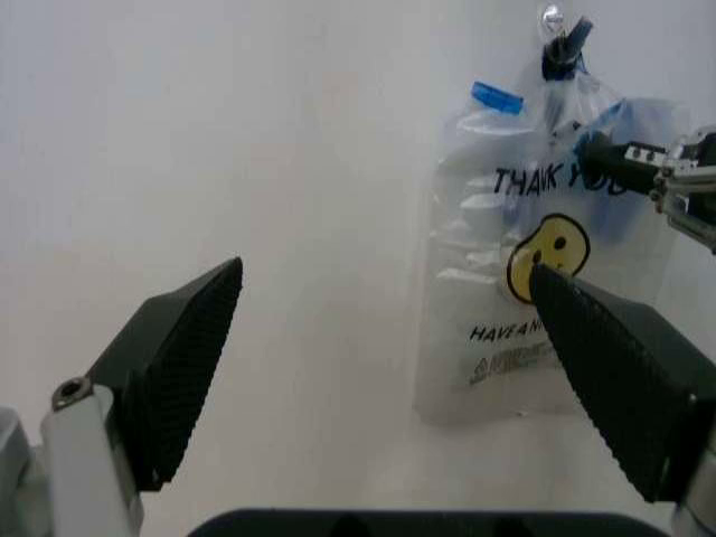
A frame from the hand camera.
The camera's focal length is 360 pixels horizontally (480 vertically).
Query: Need depth of pixel (502, 449) from the camera. Give it in inches.
Result: 21.9 inches
Query: What is the distance between the camera and pixel (83, 168)? Give it in inches.
Result: 18.4 inches
Query: i need the depth for pixel (508, 458)
Give it in inches.
Result: 22.0 inches
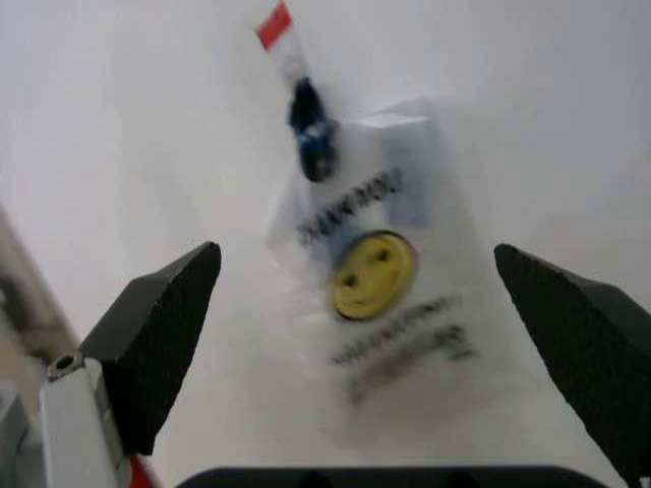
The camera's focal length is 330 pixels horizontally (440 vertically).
Query: Need depth of the bag at pixel (370, 269) from the camera. Give it in inches.
Result: 17.8 inches
Query: What is the distance between the camera and pixel (335, 176)? Give it in inches.
Result: 17.6 inches
Query: i need the depth for pixel (560, 133)
Give it in inches.
Result: 13.5 inches
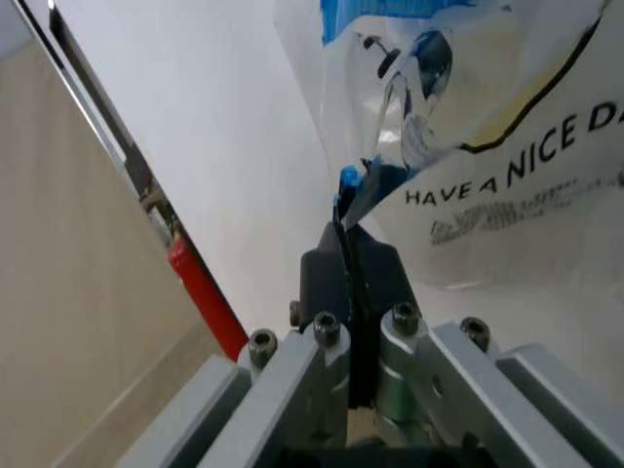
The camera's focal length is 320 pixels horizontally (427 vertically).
Query: Need depth of the bag at pixel (507, 128) from the camera. Give it in inches.
Result: 11.0 inches
Query: What is the distance between the camera and pixel (277, 91)? Give it in inches.
Result: 17.9 inches
Query: i need the depth for pixel (113, 249)
Give it in inches.
Result: 68.7 inches
